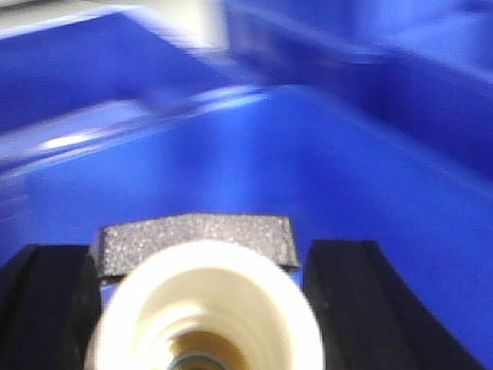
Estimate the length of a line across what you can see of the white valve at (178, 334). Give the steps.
Actual span ~ 3.8 cm
Edge pixels: (94, 334), (319, 334)
Apparent span = 319 - 94 = 225 px
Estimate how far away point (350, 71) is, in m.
0.68
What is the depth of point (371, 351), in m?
0.08
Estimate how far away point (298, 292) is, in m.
0.10
